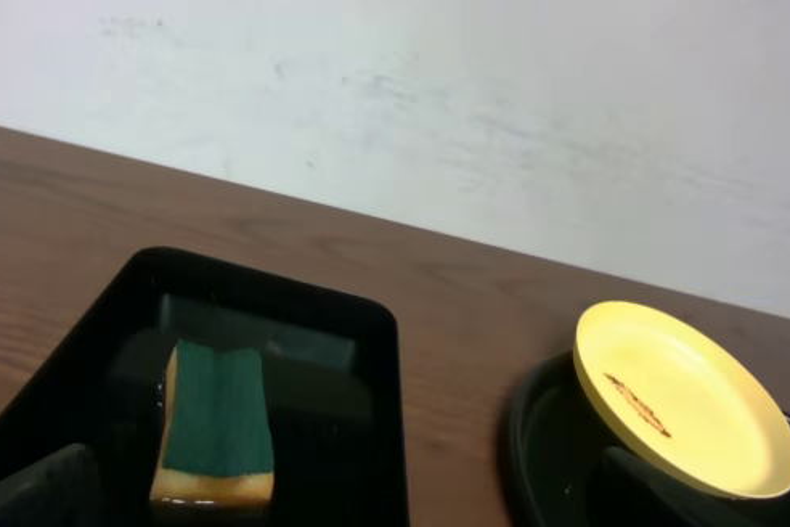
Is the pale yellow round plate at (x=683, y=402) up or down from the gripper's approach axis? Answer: Down
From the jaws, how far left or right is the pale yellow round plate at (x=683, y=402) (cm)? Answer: Right: 27.5 centimeters
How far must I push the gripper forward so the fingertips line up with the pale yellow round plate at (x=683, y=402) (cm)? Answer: 26.9 centimeters
